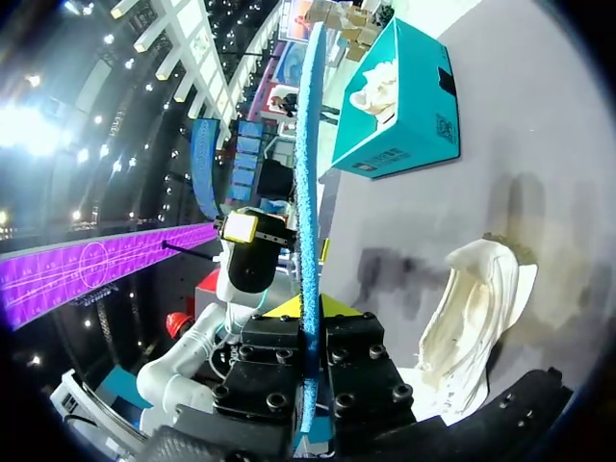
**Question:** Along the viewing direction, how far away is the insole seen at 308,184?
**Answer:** about 0.078 m

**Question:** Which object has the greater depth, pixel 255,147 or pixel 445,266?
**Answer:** pixel 255,147

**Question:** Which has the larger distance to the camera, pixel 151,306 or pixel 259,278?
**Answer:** pixel 151,306

